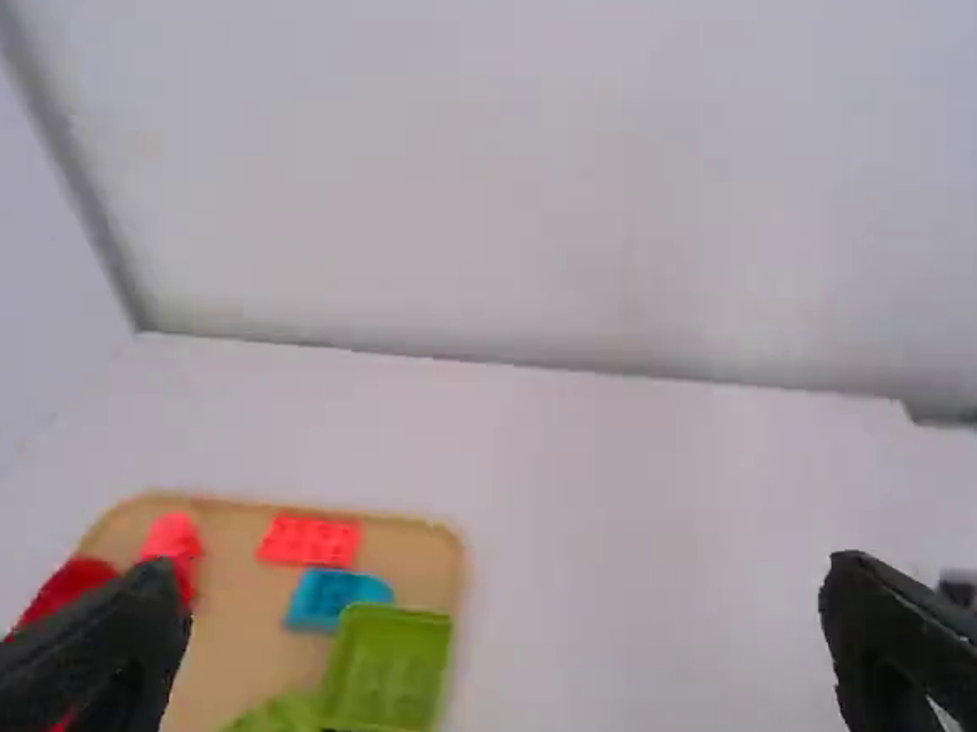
### Shifting the gripper to the camera's right: is that moving closer to the green block @ column 389, row 671? Return JSON.
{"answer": "no"}

### Scanning the photo from top to bottom, which of the green block @ column 389, row 671 or the red brick @ column 310, row 538 would you reach last? Return JSON.
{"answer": "the green block"}

